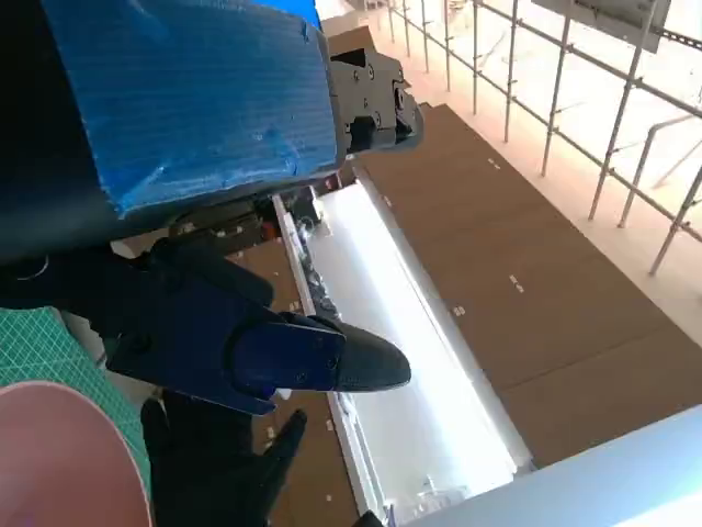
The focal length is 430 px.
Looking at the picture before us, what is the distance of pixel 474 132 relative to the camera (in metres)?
3.23

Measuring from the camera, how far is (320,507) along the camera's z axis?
5.674ft

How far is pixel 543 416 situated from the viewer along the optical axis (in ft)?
5.78

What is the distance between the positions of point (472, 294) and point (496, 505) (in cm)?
141.7

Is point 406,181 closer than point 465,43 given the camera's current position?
Yes

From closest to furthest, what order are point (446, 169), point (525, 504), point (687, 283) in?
point (525, 504), point (687, 283), point (446, 169)

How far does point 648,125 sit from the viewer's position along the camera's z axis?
2583mm

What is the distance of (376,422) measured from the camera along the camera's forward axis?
2234 millimetres

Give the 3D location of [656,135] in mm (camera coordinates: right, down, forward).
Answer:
(1825, -776, 2533)

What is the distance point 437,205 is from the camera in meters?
2.77

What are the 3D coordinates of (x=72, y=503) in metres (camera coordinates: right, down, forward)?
(-0.214, 0.183, 0.329)

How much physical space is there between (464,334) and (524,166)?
5.889 ft

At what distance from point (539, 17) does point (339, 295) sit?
247.5cm

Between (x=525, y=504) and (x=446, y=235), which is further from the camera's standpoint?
(x=446, y=235)

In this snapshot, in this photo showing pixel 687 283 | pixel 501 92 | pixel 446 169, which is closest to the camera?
pixel 687 283

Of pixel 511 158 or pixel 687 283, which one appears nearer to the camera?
pixel 687 283

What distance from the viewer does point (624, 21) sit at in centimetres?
230.0

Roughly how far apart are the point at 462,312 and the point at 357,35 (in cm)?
322.5

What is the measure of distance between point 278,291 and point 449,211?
3.859ft

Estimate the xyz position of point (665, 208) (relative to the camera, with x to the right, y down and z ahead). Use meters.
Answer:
(1.894, -0.349, 2.556)

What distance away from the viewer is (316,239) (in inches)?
133.51

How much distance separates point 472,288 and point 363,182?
1483mm

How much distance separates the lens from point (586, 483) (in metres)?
0.92
